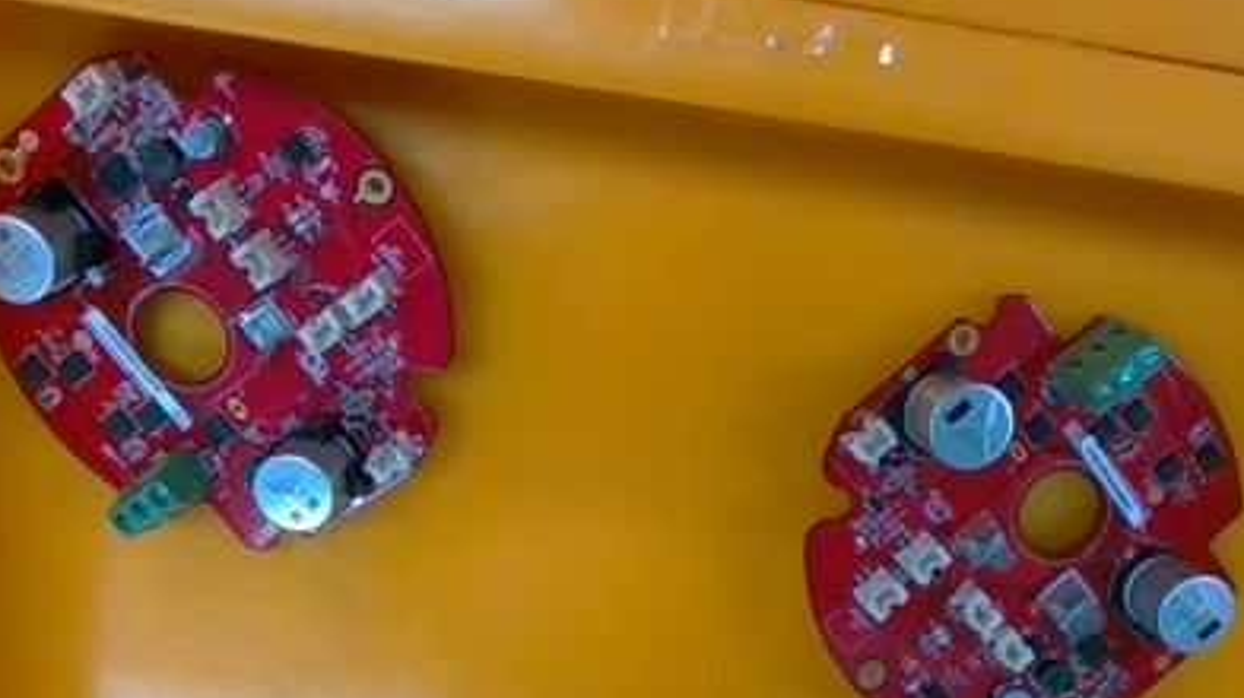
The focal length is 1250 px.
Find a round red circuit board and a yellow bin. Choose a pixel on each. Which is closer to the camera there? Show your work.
Round red circuit board: at (937, 604), depth ≈ 25.0 cm
Yellow bin: at (706, 4), depth ≈ 16.3 cm
Compare the depths: 16.3 < 25.0
Answer: yellow bin
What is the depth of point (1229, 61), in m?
0.165
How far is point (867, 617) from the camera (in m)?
0.250
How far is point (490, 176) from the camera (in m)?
0.233
